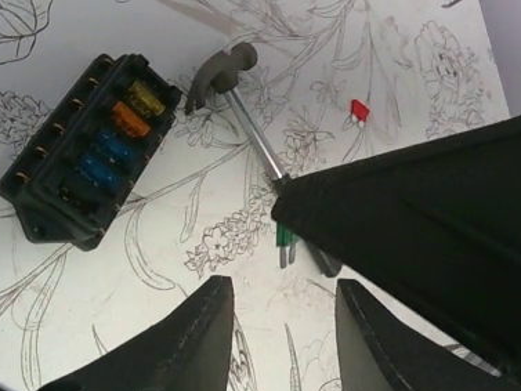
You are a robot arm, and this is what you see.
Any idea how far the small hammer near x=230, y=83 is from the loose red fuse near x=358, y=111? Tell me briefly.
About 14.6 cm.
Give your best guess for how wide the fuse box is. Tell me briefly.
About 5.0 cm across.
Camera distance of the loose red fuse? Tell me briefly.
Close to 44.5 cm.
How long is the fuse box, as best you can tell? Tell me briefly.
Roughly 10.4 cm at its longest.
